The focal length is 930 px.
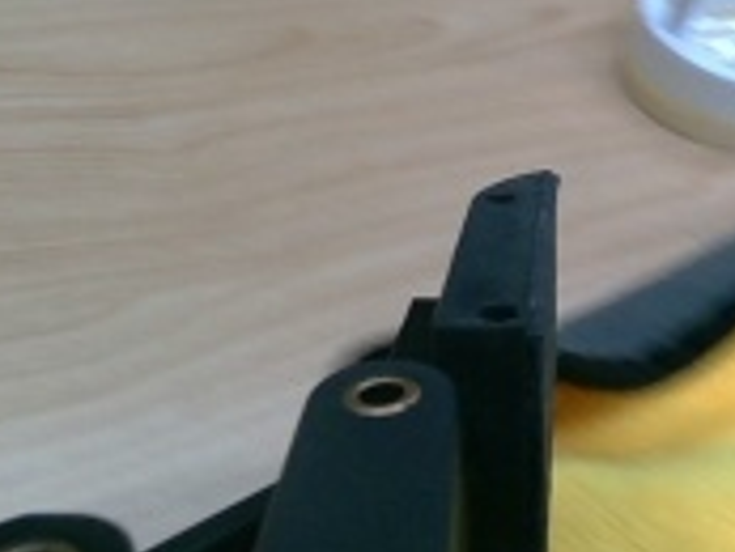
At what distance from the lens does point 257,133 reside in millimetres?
257

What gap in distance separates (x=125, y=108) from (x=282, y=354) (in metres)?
0.092

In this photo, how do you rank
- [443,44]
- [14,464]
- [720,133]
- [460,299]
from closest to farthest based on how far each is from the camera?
[460,299] → [14,464] → [720,133] → [443,44]

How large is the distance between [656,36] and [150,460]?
177 millimetres

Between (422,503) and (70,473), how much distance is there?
14.3 centimetres

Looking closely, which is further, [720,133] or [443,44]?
[443,44]

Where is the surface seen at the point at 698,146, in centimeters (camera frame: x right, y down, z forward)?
(10.1, -3.9, 26.8)

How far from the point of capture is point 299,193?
0.797 feet

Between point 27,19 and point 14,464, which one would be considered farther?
point 27,19

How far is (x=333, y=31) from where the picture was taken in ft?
0.960

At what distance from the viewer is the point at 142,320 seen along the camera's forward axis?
0.701 ft

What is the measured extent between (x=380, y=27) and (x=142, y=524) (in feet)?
0.567

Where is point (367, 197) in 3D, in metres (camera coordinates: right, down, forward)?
(0.001, -0.021, 0.244)

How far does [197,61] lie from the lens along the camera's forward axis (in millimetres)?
277

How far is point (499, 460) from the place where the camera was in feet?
0.253

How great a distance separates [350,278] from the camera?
225mm

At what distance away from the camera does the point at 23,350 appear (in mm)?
208

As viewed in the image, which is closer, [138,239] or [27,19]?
[138,239]

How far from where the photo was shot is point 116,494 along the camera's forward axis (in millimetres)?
187

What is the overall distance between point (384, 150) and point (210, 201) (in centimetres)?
4.8

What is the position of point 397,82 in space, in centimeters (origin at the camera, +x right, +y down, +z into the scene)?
(0.9, -5.8, 27.7)

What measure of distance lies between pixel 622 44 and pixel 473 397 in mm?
256

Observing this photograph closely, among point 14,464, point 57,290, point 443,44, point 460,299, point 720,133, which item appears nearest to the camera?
point 460,299
